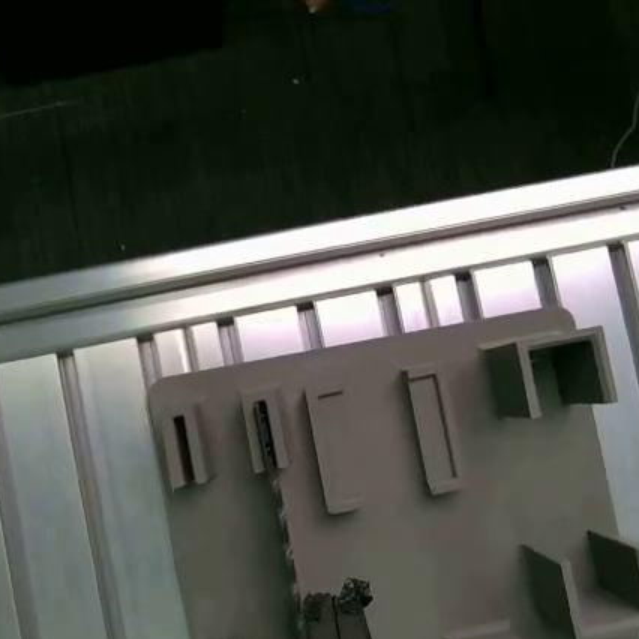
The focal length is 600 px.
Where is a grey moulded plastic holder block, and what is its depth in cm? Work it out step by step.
Location: (561, 366)
Opposite edges: (492, 385), (608, 361)
Span in the image = √((608 - 492)² + (385 - 361)²) = 118 px
True span ≈ 4.9 cm
Distance = focal length · true span / span in the image = 600 · 4.9 / 118 = 24.9 cm
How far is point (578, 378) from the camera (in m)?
0.264
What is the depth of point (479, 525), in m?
0.278
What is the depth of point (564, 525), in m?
0.279
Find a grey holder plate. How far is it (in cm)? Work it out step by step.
Location: (438, 476)
Opposite edges: (182, 585), (611, 507)
Span in the image = √((611 - 182)² + (585 - 507)²) = 436 px
True span ≈ 20.6 cm
Distance = focal length · true span / span in the image = 600 · 20.6 / 436 = 28.3 cm
